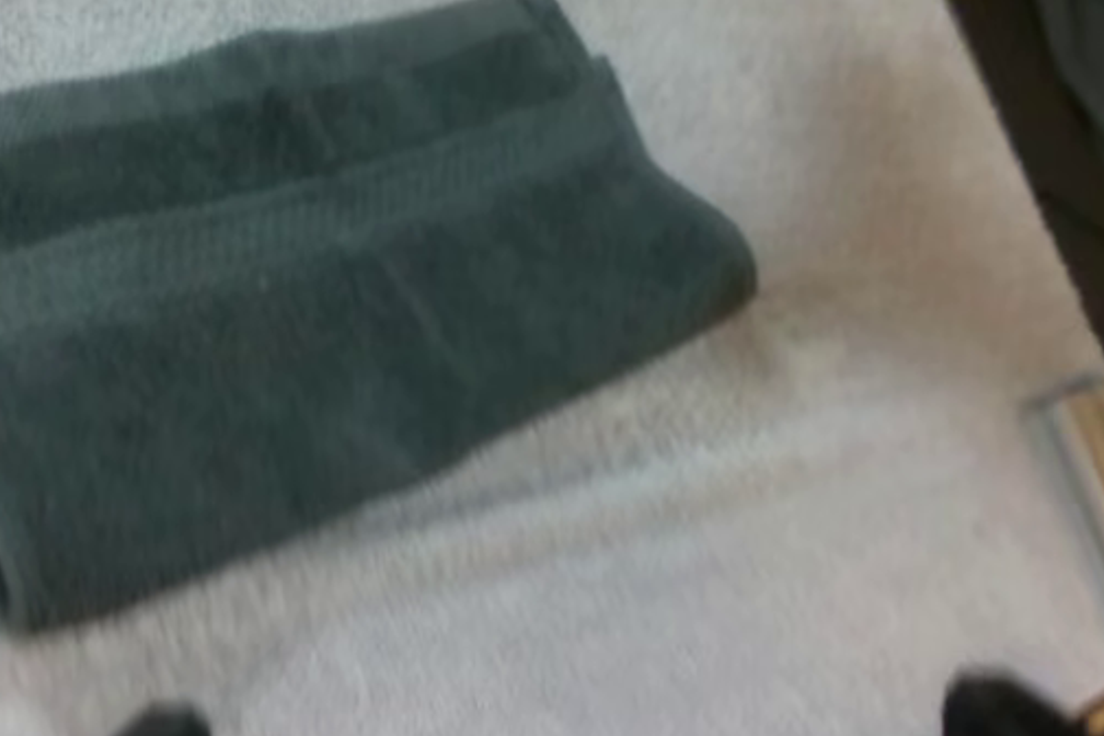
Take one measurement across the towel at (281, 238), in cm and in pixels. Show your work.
Actual size ~ 14.0 cm
Opposite edges: (204, 53), (387, 492)
Size in pixels = sqrt((387 - 204)**2 + (492 - 53)**2) = 476 px
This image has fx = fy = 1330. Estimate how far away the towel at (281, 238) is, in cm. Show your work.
Distance from the camera = focal length * actual size / size in pixels = 1330 * 14.0 / 476 = 39.1 cm
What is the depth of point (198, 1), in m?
0.414
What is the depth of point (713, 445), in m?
0.487
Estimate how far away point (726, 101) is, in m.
0.557
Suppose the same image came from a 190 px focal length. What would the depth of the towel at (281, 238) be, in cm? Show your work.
Distance from the camera = focal length * actual size / size in pixels = 190 * 14.0 / 476 = 5.6 cm
